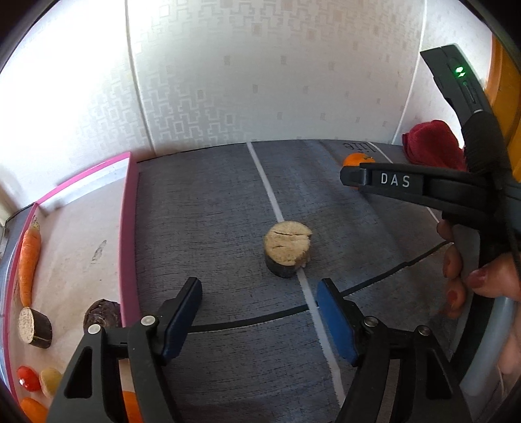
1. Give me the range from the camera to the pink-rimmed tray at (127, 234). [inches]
About 5.2 in.
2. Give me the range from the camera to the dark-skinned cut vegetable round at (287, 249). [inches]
About 4.8 in.
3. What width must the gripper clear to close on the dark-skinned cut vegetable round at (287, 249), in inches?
About 1.1 in.
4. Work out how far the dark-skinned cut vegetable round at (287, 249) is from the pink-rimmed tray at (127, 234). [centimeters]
About 12.0 cm.
